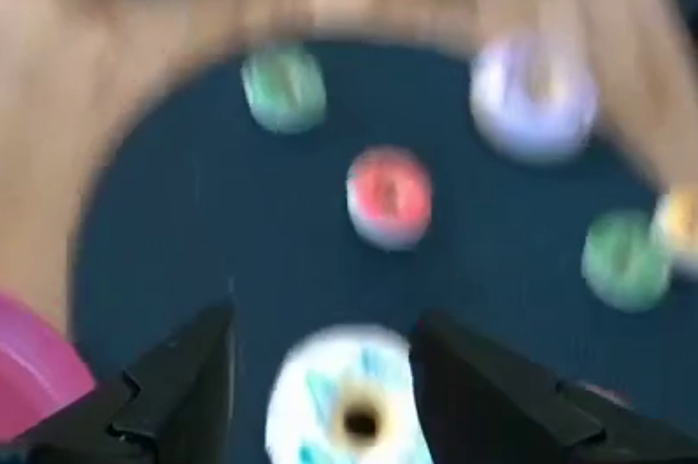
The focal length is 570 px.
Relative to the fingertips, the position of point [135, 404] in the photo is lower.
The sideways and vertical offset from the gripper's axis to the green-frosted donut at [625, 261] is 189 mm to the right and 71 mm down.
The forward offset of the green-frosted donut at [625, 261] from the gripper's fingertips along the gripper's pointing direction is 208 mm.
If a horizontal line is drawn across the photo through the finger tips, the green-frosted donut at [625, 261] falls above it.
